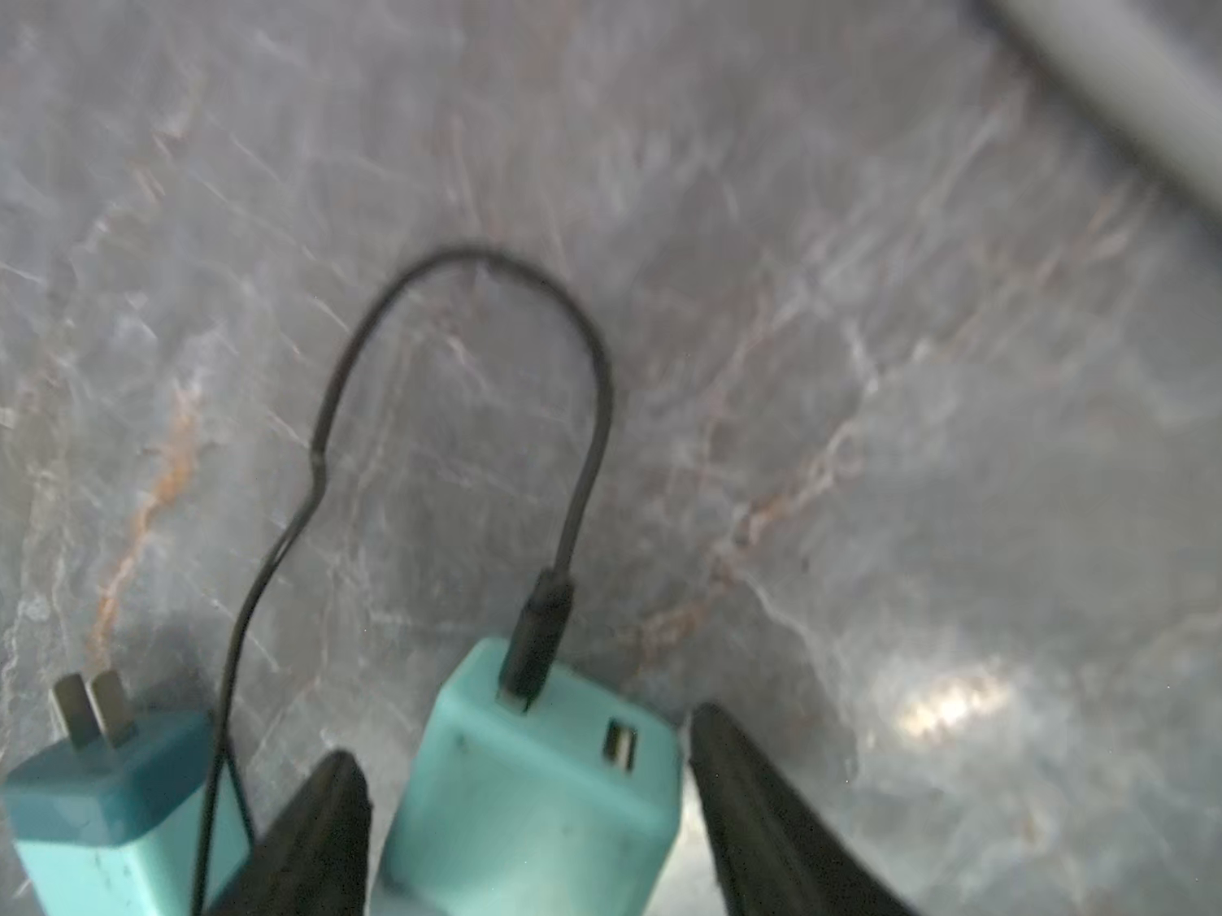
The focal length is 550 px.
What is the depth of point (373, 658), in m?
0.12
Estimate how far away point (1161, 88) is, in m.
0.08
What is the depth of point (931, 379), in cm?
9.0
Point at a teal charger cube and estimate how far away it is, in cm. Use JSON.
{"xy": [535, 809], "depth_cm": 8.2}
